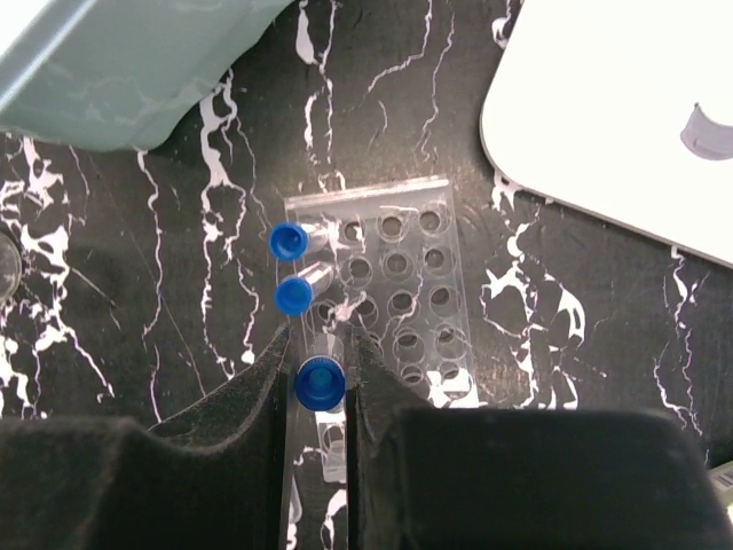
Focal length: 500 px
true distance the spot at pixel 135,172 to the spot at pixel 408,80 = 151 millimeters
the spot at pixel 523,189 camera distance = 253 millimeters
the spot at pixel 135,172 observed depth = 260 millimeters
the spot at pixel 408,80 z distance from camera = 252 millimeters
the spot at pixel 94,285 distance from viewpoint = 264 millimeters
